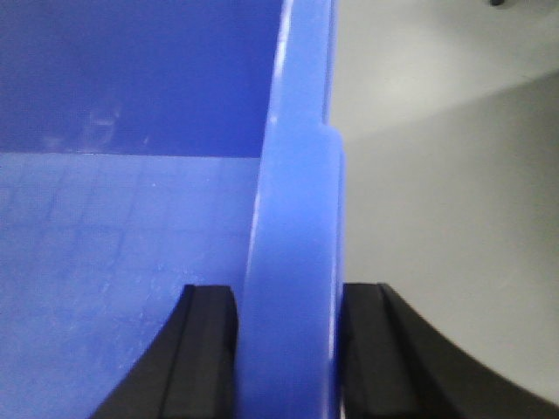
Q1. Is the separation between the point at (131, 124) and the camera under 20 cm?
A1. no

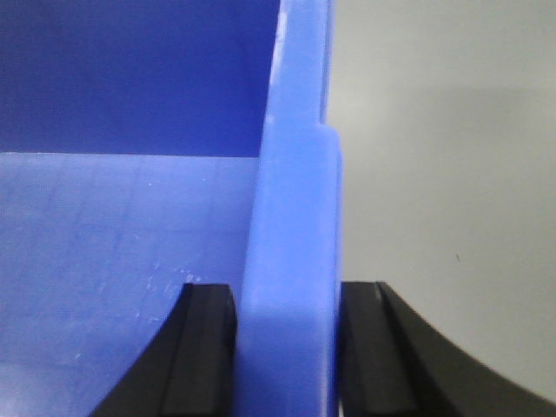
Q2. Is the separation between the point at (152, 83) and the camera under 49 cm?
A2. yes

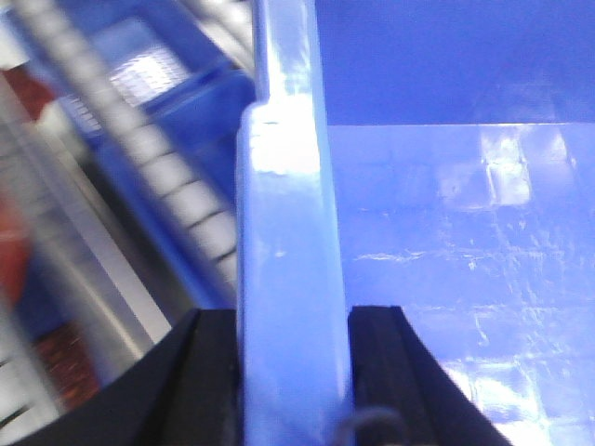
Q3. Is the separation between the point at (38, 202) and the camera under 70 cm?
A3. yes

